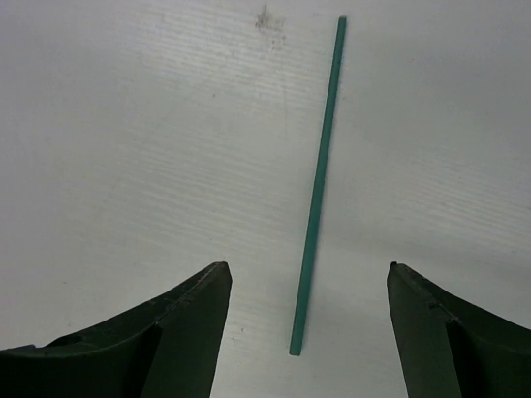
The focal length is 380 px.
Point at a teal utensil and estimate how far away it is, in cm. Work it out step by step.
Position in the image: (319, 172)
Edge pixels: (295, 355), (344, 16)
Size in the image = √((344 - 295)² + (355 - 16)²) = 343 px
Actual size ≈ 18.8 cm
Depth = focal length · actual size / size in the image = 380 · 18.8 / 343 = 20.8 cm
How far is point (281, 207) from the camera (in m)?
0.211
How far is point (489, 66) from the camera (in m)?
0.198
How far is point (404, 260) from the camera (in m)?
0.213
